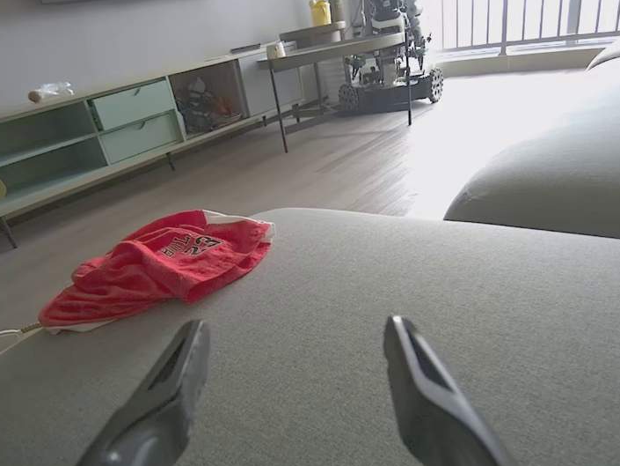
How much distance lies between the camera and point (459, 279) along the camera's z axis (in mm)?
343

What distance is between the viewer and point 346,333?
1.002 feet

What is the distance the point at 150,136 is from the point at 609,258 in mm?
2118

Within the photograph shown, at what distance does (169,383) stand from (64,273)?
1.54 m

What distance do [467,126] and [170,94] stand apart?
1445 mm

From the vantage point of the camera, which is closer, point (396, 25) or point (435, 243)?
point (435, 243)

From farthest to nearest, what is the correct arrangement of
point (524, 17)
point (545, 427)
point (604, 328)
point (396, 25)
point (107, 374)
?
1. point (524, 17)
2. point (396, 25)
3. point (107, 374)
4. point (604, 328)
5. point (545, 427)

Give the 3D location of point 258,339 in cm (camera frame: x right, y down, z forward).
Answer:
(-3.8, 7.9, 31.9)

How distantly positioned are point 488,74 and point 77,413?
3.55 metres

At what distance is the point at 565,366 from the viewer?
0.24 meters

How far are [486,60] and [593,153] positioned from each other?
3056mm

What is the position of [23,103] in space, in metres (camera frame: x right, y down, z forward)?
(-1.338, -0.606, 2.004)

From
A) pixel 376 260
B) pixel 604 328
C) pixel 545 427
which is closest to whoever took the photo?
pixel 545 427

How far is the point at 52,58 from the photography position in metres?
2.07

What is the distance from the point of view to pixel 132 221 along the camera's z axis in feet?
5.83

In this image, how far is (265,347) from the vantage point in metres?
0.31

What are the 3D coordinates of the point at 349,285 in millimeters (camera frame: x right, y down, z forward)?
(33, 45, 363)

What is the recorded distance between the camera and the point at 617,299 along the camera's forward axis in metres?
0.29

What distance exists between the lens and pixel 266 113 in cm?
264.4

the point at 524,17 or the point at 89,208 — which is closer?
the point at 89,208

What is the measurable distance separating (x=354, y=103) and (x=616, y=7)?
174.2 centimetres

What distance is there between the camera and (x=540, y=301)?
0.30 meters

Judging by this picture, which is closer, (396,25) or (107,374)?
(107,374)
